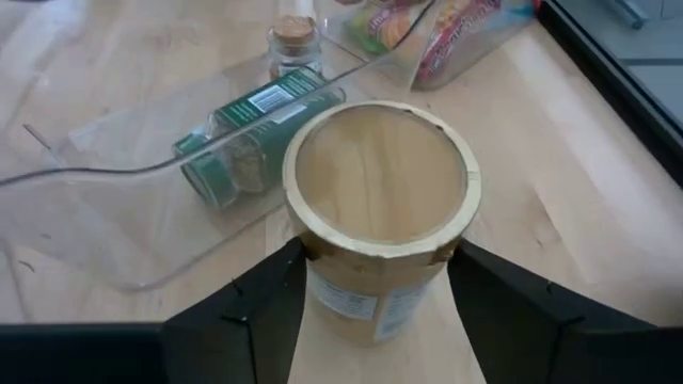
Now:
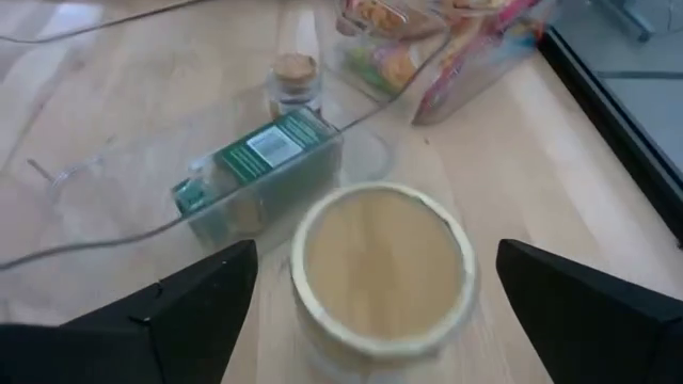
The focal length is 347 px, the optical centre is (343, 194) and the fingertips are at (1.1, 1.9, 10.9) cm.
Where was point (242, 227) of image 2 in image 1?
[245, 185]
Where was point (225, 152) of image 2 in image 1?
[225, 107]
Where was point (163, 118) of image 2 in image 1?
[162, 88]
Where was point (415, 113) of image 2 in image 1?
[415, 77]
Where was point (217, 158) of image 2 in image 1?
[218, 113]
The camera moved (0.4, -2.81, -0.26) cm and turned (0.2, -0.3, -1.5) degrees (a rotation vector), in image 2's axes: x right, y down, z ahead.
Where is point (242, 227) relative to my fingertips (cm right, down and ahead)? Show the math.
In image 1: (245, 185)
Lens distortion: small
Corrected for the turn = (245, 185) rotated by (-0.2, 0.3, 1.5) degrees = (247, 184)
Disparity in y = 184 - 227 = -43 px
Pixels from centre = 184 - 194 = -10 px
Depth = (focal length * move down - pixels from centre * move ahead) / disparity = (347 * (-2.81) - (-10) * (-0.26)) / (-43) = (-975.07 - 2.6) / (-43) = -977.67 / (-43) = 22.7 cm
Right of the camera = (x - centre x) * depth / focal length = (242 - 343) * 22.7 / 347 = -6.6 cm
Down from the camera = (y - centre y) * depth / focal length = (227 - 194) * 22.7 / 347 = 2.2 cm
Offset = (right, down, depth) - fingertips = (-6.6, 2.2, 22.7) - (1.1, 1.9, 10.9) = (-7.7, 0.3, 11.8) cm
If I closed now, would that point be between the fingertips? no
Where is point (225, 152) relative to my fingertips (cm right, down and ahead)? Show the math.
In image 1: (225, 107)
Lens distortion: small
Corrected for the turn = (225, 107) rotated by (-0.2, 0.3, 1.5) degrees = (229, 105)
Disparity in y = 105 - 152 = -47 px
Pixels from centre = 105 - 194 = -89 px
Depth = (focal length * move down - pixels from centre * move ahead) / disparity = (347 * (-2.81) - (-89) * (-0.26)) / (-47) = (-975.07 - 23.14) / (-47) = -998.21 / (-47) = 21.2 cm
Right of the camera = (x - centre x) * depth / focal length = (225 - 343) * 21.2 / 347 = -7.2 cm
Down from the camera = (y - centre y) * depth / focal length = (152 - 194) * 21.2 / 347 = -2.6 cm
Offset = (right, down, depth) - fingertips = (-7.2, -2.6, 21.2) - (1.1, 1.9, 10.9) = (-8.3, -4.5, 10.3) cm
If I closed now, would that point be between the fingertips? no
